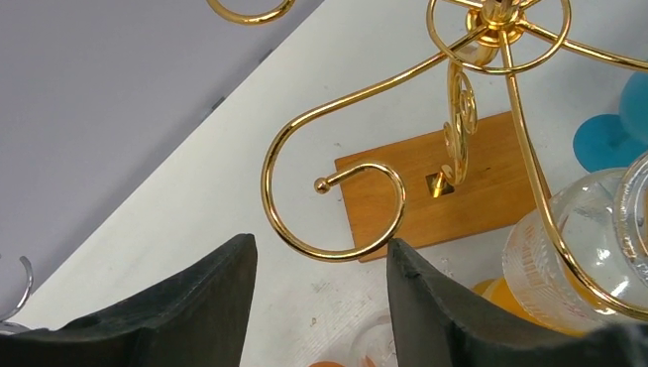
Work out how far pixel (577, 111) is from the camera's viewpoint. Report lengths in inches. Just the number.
18.6
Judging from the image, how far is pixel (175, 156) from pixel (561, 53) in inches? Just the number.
19.1
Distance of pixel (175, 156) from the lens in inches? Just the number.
22.0
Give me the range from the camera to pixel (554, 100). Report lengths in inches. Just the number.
18.9
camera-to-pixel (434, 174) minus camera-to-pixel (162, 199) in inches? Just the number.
-3.1
